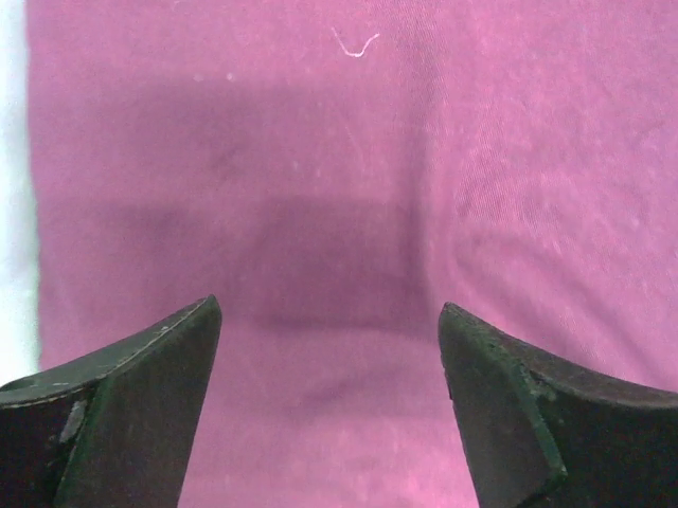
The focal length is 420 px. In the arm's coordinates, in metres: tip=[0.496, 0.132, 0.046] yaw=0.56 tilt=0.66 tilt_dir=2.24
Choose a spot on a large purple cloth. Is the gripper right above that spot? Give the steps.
Large purple cloth: pixel (479, 159)
Going straight down, the gripper lands at: (332, 288)
Offset right in the picture: about 0.056 m
Offset up in the picture: about 0.053 m
Picture right, in the arm's axes = (cos(yaw), sin(yaw)) = (cos(0.56), sin(0.56)) = (0.847, 0.531)
Picture up, in the arm's axes = (-sin(yaw), cos(yaw)) = (-0.531, 0.847)
Move = offset right * picture right + offset up * picture up = 0.056 * (0.847, 0.531) + 0.053 * (-0.531, 0.847) = (0.019, 0.075) m
Target = tip + move = (0.496, 0.132) + (0.019, 0.075) = (0.515, 0.207) m
Length of the move = sqrt(0.019^2 + 0.075^2) = 0.077 m
Lined up (within 0.02 m)? 0.077 >= 0.02, so no
